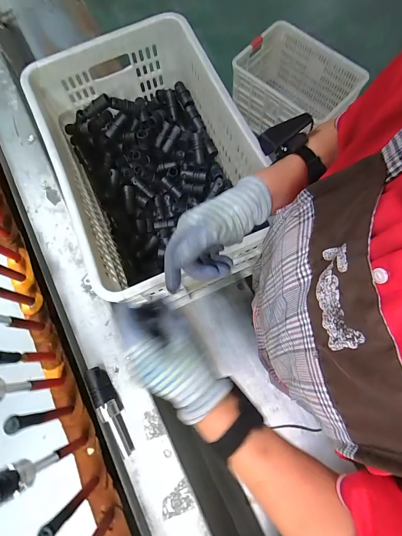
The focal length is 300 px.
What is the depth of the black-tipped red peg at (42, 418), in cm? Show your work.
Edge pixels: (3, 430), (72, 405)
True span ≈ 10.7 cm
Span in pixels = sqrt((72 - 3)^2 + (430 - 405)^2) = 73 px
Depth = focal length * true span / span in pixels = 300 * 10.7 / 73 = 44.0 cm
